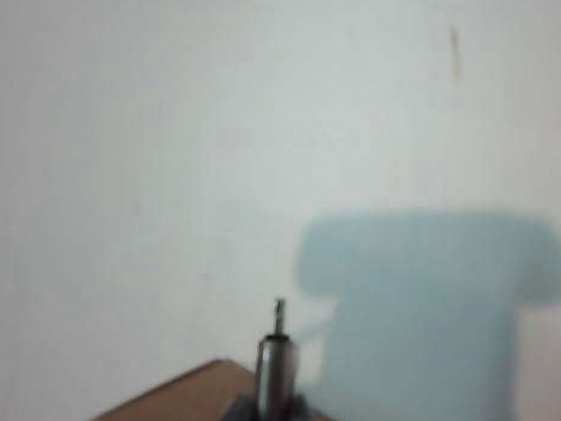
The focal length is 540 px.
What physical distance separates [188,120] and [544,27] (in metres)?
0.130

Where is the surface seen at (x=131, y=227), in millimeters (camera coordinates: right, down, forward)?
(-62, 7, 234)

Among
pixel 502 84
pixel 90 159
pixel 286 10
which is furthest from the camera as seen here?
pixel 90 159

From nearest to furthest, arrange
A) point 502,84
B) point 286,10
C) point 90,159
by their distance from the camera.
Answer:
1. point 502,84
2. point 286,10
3. point 90,159

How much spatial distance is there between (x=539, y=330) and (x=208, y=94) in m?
0.140

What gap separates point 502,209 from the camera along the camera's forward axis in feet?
0.514

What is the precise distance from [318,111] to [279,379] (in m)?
0.113

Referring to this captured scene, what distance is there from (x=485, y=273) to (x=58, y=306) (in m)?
0.192

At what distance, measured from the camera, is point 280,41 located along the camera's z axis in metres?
0.191

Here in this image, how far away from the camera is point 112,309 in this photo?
0.243 metres

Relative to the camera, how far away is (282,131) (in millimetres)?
193

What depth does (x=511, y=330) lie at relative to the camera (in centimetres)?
15.9

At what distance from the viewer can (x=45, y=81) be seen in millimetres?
256

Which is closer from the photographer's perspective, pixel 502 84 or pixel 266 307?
pixel 502 84

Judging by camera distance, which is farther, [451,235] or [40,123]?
[40,123]

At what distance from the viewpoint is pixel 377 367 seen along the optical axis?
0.181 metres

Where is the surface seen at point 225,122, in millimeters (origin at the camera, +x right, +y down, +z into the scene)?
(-21, -33, 206)

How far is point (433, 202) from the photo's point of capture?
0.549 ft

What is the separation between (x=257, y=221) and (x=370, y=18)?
0.266 ft

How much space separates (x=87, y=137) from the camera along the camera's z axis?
24.5cm

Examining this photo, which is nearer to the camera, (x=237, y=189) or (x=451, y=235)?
(x=451, y=235)

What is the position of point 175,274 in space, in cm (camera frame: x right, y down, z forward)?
(-4.2, 2.6, 22.4)

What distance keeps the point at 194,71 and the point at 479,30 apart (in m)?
0.107
